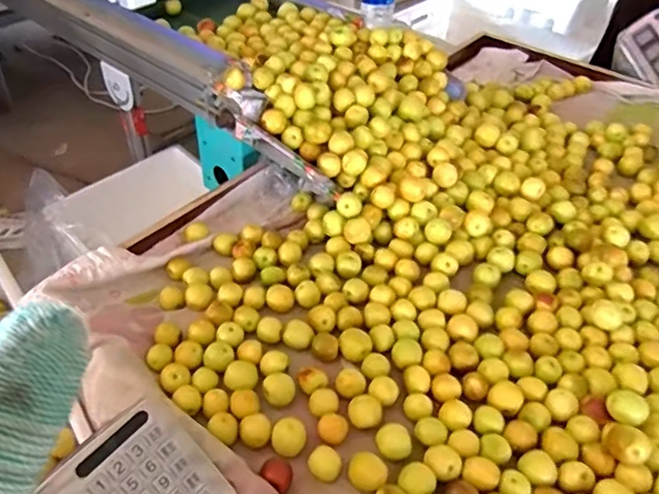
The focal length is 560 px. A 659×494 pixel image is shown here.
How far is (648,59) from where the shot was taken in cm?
127.7

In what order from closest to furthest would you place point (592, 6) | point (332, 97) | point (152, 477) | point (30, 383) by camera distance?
point (30, 383) → point (152, 477) → point (332, 97) → point (592, 6)

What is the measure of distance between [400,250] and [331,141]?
20.6 cm

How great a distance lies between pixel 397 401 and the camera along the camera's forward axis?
0.699 meters

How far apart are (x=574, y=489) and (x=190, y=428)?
41.8 centimetres

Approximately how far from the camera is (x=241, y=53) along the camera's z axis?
1044 millimetres

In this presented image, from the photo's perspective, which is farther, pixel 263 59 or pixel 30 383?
pixel 263 59

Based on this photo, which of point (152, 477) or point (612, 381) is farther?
point (612, 381)

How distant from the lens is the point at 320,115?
951mm

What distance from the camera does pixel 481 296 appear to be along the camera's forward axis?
81.6 cm

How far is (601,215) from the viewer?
963 millimetres

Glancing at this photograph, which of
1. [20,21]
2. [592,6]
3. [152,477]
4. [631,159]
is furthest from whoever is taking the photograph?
[20,21]

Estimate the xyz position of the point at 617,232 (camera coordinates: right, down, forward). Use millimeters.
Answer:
(438, -22, 903)

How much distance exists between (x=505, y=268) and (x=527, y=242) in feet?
0.246

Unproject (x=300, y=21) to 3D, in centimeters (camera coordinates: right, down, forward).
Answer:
(-6.1, -45.3, 113.2)

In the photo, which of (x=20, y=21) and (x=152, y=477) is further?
(x=20, y=21)

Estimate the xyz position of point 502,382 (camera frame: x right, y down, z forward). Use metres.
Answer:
(0.210, 0.166, 0.707)

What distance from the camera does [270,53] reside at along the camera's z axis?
3.357 feet

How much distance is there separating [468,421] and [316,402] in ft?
0.588

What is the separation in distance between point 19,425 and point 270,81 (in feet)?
3.109

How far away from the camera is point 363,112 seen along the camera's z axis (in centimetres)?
95.2

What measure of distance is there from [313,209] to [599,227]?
0.451 metres

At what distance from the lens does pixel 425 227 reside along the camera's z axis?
0.887 metres
